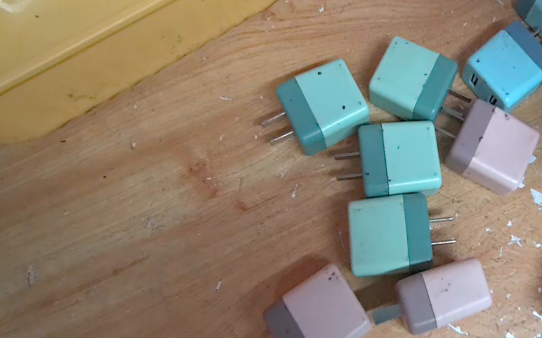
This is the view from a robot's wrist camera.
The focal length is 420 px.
> Compute the depth of the spot at pixel column 150, row 230 in camera coordinates. Report lengths in centimeters.
28.3 cm.
> Which is nearest the camera out of the spot at pixel column 78, row 13 and the spot at pixel column 180, row 243?
The spot at pixel column 180, row 243.
> What distance is the spot at pixel column 246, row 194 from the camera at in centimeters?
27.6 cm.
> In this picture, how far from the camera is the spot at pixel column 45, row 299 in centimeters?
28.4 cm.
> Guess how far the spot at pixel column 242, row 151 is from the lens. Report lengths in centimeters.
28.4 cm.
> Tell me the distance between the spot at pixel column 45, row 299 and the spot at pixel column 78, row 13. Report lengths in centimeters.
17.2 cm.
> How far from the camera would you say the spot at pixel column 273, row 143 is in centimeters?
26.8 cm.
